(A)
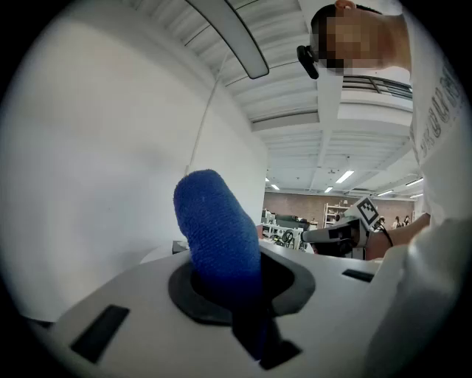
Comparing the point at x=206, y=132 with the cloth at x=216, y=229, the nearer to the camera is the cloth at x=216, y=229.
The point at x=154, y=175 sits 64 cm from the camera.
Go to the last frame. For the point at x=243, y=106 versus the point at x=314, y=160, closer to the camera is the point at x=243, y=106.
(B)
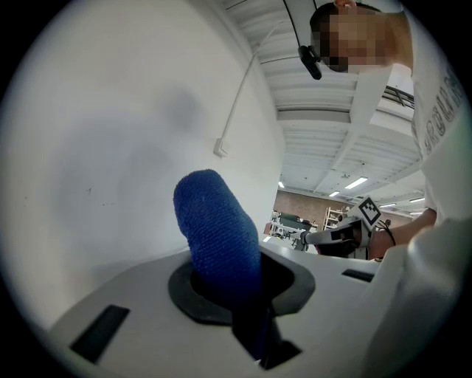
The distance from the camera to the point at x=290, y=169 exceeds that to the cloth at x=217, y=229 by 349 cm.
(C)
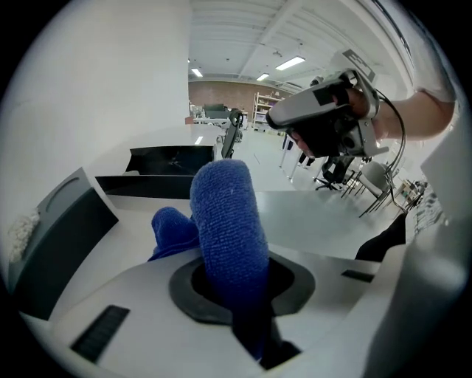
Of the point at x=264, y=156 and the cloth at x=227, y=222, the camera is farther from the point at x=264, y=156.
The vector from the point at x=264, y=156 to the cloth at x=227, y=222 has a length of 321 cm.
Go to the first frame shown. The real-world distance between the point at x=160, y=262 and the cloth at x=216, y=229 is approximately 5 cm.
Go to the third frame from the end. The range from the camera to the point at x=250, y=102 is 136 cm.
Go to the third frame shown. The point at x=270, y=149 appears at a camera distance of 354 cm.
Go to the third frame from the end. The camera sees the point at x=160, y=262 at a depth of 6 cm.
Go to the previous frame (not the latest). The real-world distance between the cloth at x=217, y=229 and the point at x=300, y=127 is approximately 225 cm.
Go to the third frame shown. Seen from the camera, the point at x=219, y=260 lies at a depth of 6 cm.
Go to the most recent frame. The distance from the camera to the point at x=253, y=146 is 359 cm.
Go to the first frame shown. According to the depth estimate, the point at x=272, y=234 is 369 cm from the camera.
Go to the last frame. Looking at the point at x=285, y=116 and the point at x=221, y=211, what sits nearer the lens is the point at x=221, y=211.
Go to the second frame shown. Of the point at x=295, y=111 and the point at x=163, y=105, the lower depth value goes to the point at x=163, y=105.
